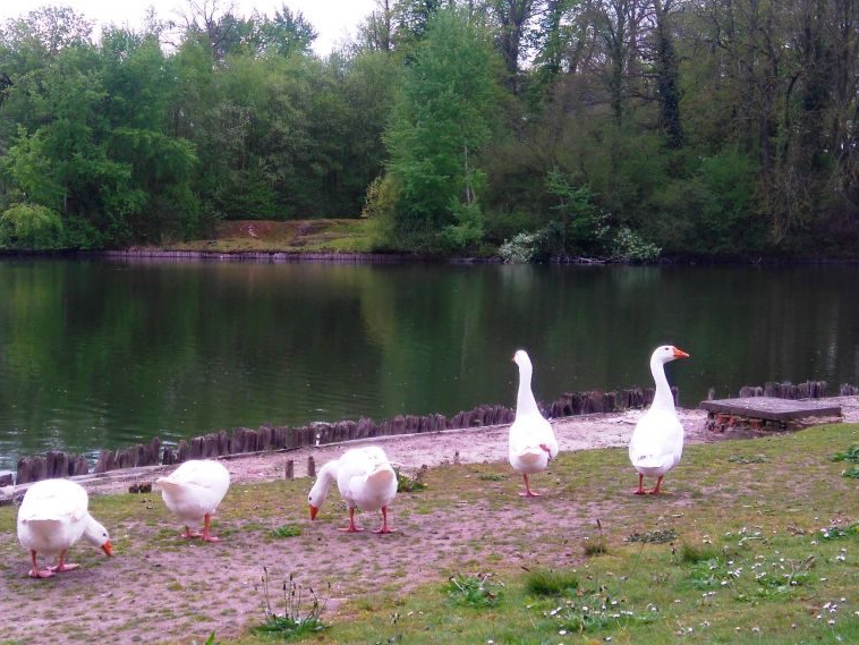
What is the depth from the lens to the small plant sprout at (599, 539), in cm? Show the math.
Edges: (595, 518), (602, 555)
True size parallel to the image plane ≈ 33.6 cm
Apparent size = √((602 − 595)² + (555 − 518)²) = 38 px
Focal length ≈ 1010 px
Depth = focal length × true size ÷ apparent size = 1010 × 33.6 ÷ 38 = 893.1 cm
